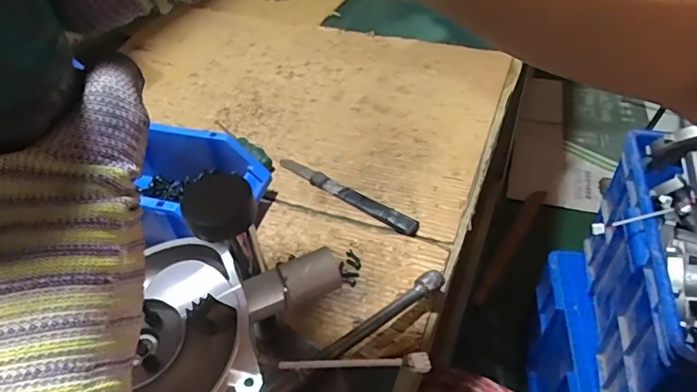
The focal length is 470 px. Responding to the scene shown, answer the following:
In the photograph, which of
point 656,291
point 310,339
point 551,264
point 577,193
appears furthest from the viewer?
point 577,193

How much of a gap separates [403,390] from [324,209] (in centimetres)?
21.3

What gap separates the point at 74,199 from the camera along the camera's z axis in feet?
0.452

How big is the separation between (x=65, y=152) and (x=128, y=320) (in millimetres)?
54

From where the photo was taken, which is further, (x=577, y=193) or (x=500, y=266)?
(x=577, y=193)

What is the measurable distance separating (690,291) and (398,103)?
0.450 meters

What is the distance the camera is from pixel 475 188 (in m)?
0.531

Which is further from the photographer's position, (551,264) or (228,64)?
(551,264)

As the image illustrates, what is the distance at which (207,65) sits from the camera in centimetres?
76.7

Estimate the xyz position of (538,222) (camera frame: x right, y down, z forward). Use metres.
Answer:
(0.581, 0.082, 1.452)

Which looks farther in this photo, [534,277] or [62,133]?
[534,277]

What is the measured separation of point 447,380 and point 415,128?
314 mm

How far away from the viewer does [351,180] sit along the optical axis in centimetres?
54.9

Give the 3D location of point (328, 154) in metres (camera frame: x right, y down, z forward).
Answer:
(-0.025, -0.051, 0.587)

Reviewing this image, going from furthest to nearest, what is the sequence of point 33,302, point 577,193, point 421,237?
point 577,193 > point 421,237 > point 33,302

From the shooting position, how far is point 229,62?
0.778 meters

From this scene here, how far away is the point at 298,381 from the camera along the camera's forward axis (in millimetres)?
344

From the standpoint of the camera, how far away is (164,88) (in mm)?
701

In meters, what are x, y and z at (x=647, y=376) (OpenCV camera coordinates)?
(0.383, 0.231, 0.608)

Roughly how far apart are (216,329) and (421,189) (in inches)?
13.09

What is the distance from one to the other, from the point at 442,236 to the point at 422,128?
18.7cm

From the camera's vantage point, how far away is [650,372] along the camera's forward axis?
1.963ft

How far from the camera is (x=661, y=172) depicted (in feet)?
2.467
